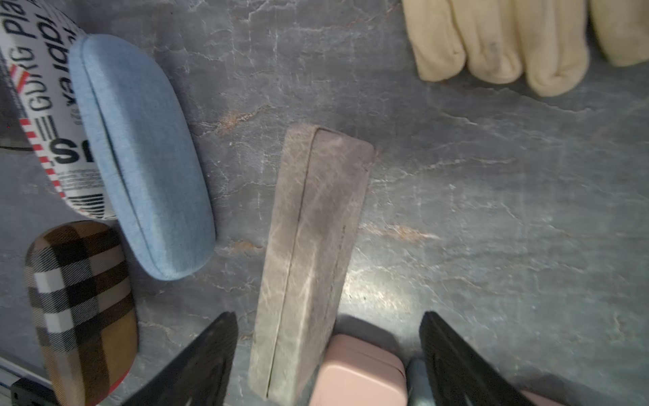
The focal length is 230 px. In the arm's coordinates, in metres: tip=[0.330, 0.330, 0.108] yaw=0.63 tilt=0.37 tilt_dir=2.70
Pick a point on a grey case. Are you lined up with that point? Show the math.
Grey case: at (308, 228)
Going straight down, the gripper lands at: (345, 256)
Offset right in the picture ≈ -0.014 m
Offset up in the picture ≈ 0.031 m
Picture right, in the arm's axes = (cos(yaw), sin(yaw)) = (cos(0.63), sin(0.63)) = (0.808, 0.589)
Picture up, in the arm's axes = (-sin(yaw), cos(yaw)) = (-0.589, 0.808)
Move = offset right × picture right + offset up × picture up = -0.014 × (0.808, 0.589) + 0.031 × (-0.589, 0.808) = (-0.030, 0.017) m
Goal = tip + move = (0.330, 0.330) + (-0.030, 0.017) = (0.300, 0.347) m
Distance to move = √((-0.030)² + 0.017²) = 0.034 m
Lined up (within 0.02 m)? 0.034 ≥ 0.02, so no
